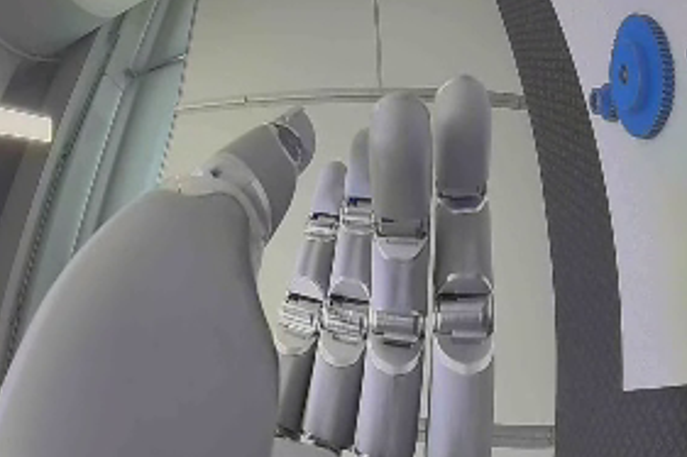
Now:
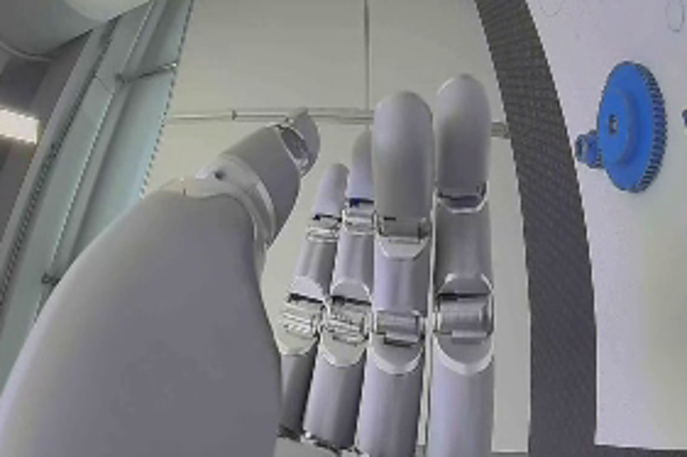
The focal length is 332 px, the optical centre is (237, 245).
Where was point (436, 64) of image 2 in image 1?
[447, 38]
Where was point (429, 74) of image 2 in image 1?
[439, 48]
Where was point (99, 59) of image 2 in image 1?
[107, 56]
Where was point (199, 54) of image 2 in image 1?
[209, 43]
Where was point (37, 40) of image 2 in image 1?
[46, 41]
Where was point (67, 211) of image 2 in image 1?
[83, 207]
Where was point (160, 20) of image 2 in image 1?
[167, 13]
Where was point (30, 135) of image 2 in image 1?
[44, 135]
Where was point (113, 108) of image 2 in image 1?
[124, 103]
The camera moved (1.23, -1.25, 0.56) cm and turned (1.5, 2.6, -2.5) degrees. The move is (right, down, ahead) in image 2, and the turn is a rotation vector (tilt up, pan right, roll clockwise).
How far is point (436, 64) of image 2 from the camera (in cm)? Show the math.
Same point in image 1: (447, 38)
Lens distortion: too large to triangulate
Estimated depth ≈ 101.9 cm
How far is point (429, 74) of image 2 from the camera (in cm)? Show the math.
Same point in image 1: (439, 48)
Lens distortion: too large to triangulate
Estimated depth ≈ 102.2 cm
